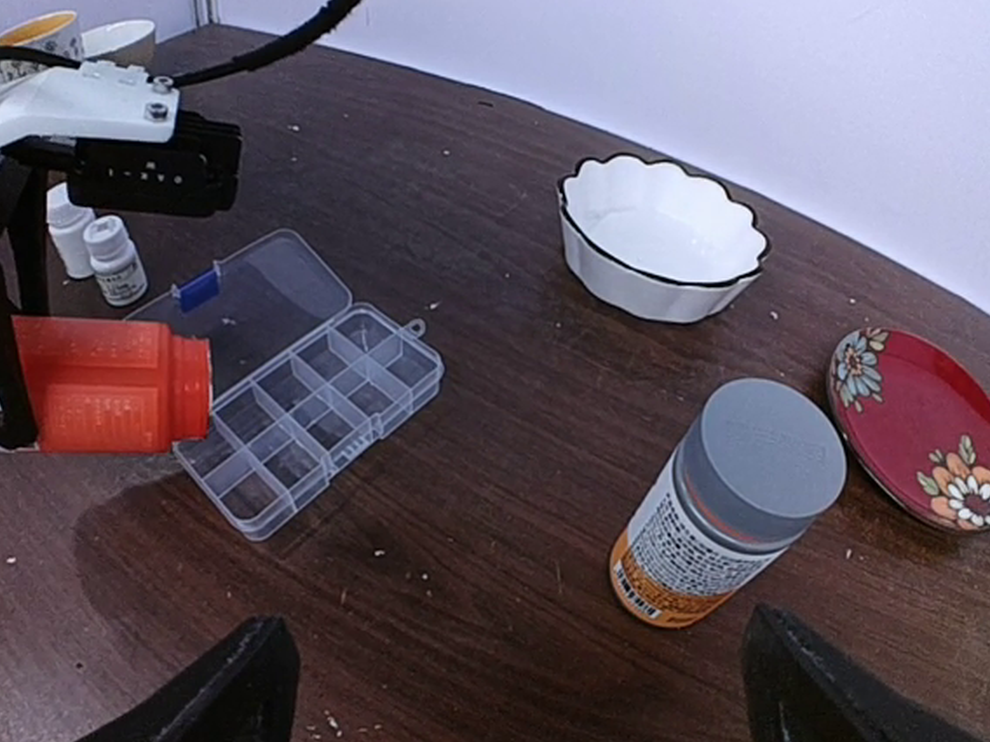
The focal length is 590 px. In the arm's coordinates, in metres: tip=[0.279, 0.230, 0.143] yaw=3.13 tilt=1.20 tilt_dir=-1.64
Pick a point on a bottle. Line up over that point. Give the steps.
Bottle: at (115, 385)
Going straight down, the gripper lands at: (477, 736)
Error right in the picture ≈ -0.140 m
Error up in the picture ≈ 0.090 m
Picture right, in the arm's axes = (cos(yaw), sin(yaw)) = (cos(3.13), sin(3.13)) = (-1.000, 0.012)
Picture up, in the arm's axes = (-sin(yaw), cos(yaw)) = (-0.012, -1.000)
Move = error right × picture right + error up × picture up = -0.140 × (-1.000, 0.012) + 0.090 × (-0.012, -1.000) = (0.139, -0.092) m
New position = tip + move = (0.279, 0.230) + (0.139, -0.092) = (0.418, 0.138) m
Distance to move = √(0.139² + (-0.092)²) = 0.167 m
Already lined up (within 0.02 m)? 0.167 ≥ 0.02, so no
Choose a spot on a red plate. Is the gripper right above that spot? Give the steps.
Red plate: at (914, 415)
Going straight down, the gripper lands at: (477, 736)
Error right in the picture ≈ 0.274 m
Error up in the picture ≈ 0.160 m
Picture right, in the arm's axes = (cos(yaw), sin(yaw)) = (cos(3.13), sin(3.13)) = (-1.000, 0.012)
Picture up, in the arm's axes = (-sin(yaw), cos(yaw)) = (-0.012, -1.000)
Move = error right × picture right + error up × picture up = 0.274 × (-1.000, 0.012) + 0.160 × (-0.012, -1.000) = (-0.276, -0.157) m
New position = tip + move = (0.279, 0.230) + (-0.276, -0.157) = (0.003, 0.073) m
Distance to move = √((-0.276)² + (-0.157)²) = 0.318 m
Lined up (within 0.02 m)? 0.318 ≥ 0.02, so no
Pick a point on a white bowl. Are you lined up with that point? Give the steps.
White bowl: at (659, 241)
Going straight down, the gripper lands at: (477, 736)
Error right in the picture ≈ 0.117 m
Error up in the picture ≈ 0.303 m
Picture right, in the arm's axes = (cos(yaw), sin(yaw)) = (cos(3.13), sin(3.13)) = (-1.000, 0.012)
Picture up, in the arm's axes = (-sin(yaw), cos(yaw)) = (-0.012, -1.000)
Move = error right × picture right + error up × picture up = 0.117 × (-1.000, 0.012) + 0.303 × (-0.012, -1.000) = (-0.121, -0.302) m
New position = tip + move = (0.279, 0.230) + (-0.121, -0.302) = (0.158, -0.072) m
Distance to move = √((-0.121)² + (-0.302)²) = 0.325 m
Lined up (within 0.02 m)? 0.325 ≥ 0.02, so no
